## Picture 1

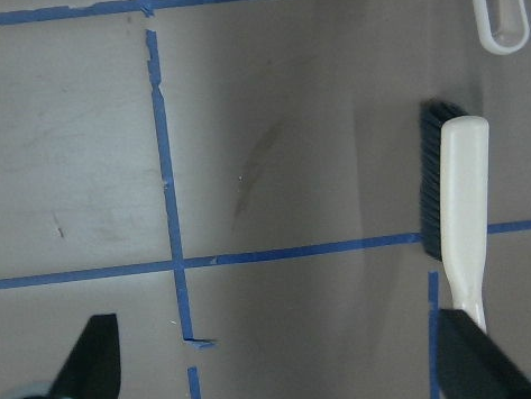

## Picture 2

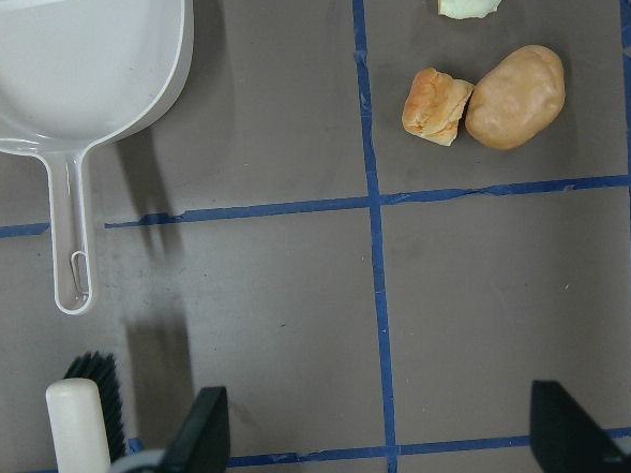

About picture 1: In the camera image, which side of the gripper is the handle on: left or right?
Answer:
Right.
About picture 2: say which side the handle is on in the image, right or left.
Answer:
Left.
